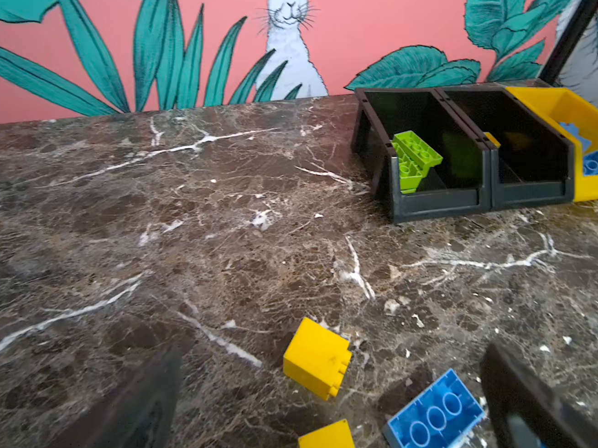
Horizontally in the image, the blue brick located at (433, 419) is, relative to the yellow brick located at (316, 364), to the right.
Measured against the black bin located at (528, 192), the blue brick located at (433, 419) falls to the left in the image.
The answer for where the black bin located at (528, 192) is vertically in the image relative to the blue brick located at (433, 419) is up.
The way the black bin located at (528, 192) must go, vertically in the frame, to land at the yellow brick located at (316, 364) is down.
